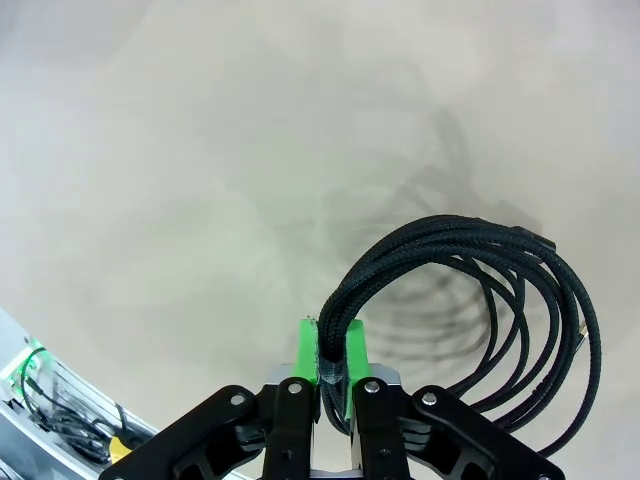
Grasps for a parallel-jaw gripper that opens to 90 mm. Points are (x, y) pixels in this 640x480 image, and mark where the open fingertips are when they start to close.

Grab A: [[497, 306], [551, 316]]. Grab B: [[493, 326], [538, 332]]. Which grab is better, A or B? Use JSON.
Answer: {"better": "B", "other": "blocked"}

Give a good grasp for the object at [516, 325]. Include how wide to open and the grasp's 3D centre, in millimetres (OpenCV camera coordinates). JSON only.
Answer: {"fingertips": [[481, 314], [536, 354]], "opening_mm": 59, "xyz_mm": [122, 57, 206]}

